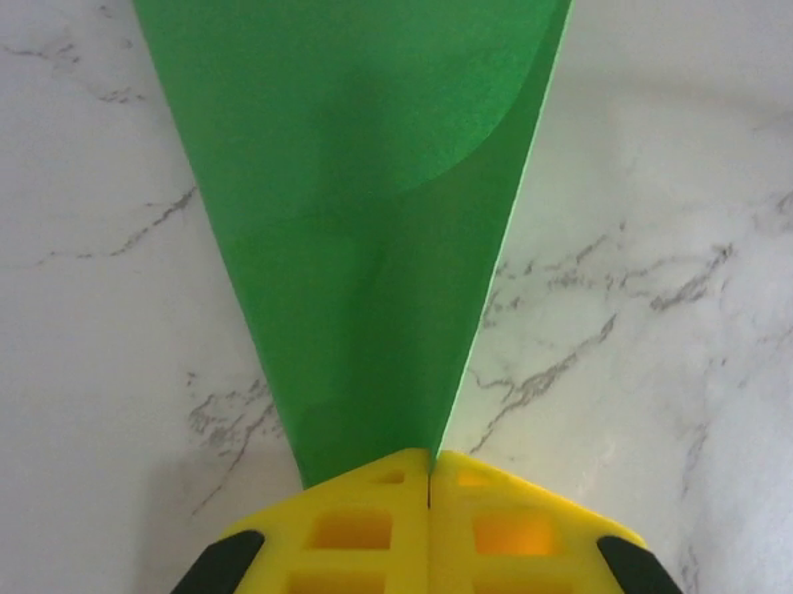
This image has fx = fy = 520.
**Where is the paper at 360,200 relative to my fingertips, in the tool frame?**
1.4 cm to the left, 4.3 cm up and 3.0 cm forward.

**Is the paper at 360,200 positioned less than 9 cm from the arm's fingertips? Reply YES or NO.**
YES.

